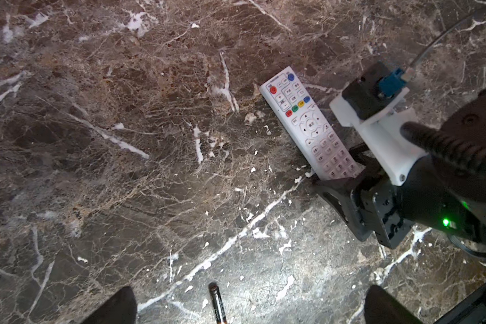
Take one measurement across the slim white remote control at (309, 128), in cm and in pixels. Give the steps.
Real size ≈ 5.0 cm
Opposite edges: (294, 140), (325, 118)
Size in the image = √((325 − 294)² + (140 − 118)²) = 38 px
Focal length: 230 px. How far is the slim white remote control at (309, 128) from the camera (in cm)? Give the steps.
Depth = focal length × real size / size in the image = 230 × 5.0 / 38 = 30.3 cm
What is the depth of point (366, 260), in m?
0.312
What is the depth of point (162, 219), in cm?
24.7
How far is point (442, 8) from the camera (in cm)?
41.4
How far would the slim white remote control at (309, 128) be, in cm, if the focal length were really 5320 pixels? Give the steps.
Depth = focal length × real size / size in the image = 5320 × 5.0 / 38 = 700.0 cm
